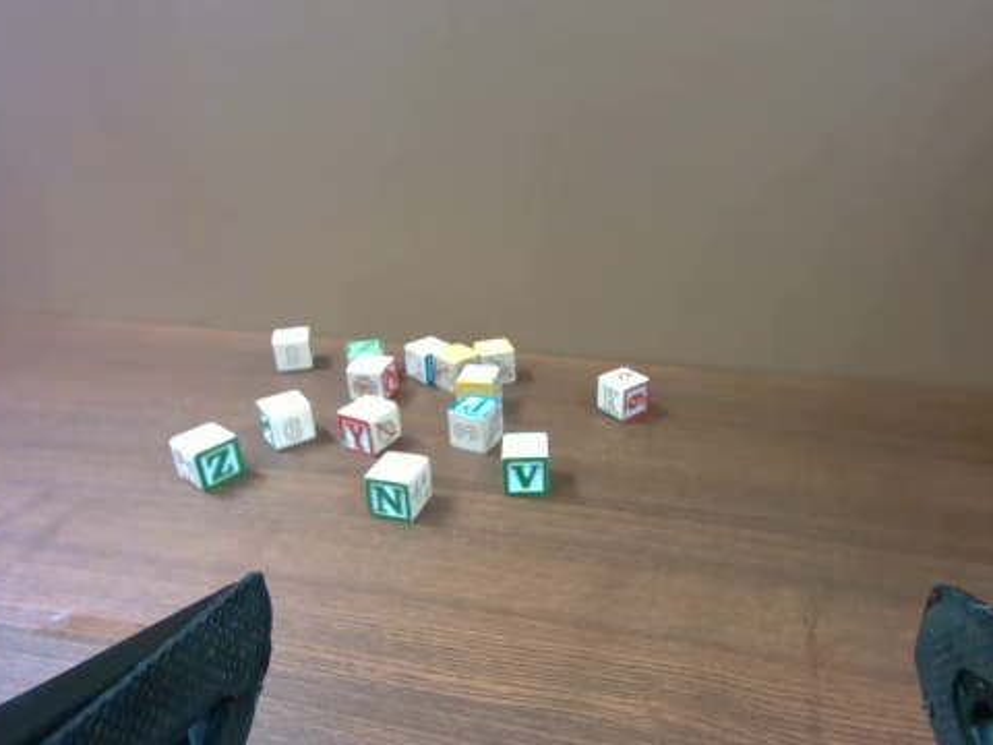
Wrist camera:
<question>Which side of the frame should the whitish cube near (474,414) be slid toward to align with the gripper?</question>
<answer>Right</answer>
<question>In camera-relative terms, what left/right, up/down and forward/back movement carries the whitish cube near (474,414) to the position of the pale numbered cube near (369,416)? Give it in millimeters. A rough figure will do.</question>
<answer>74mm to the left, 1mm down, 5mm back</answer>
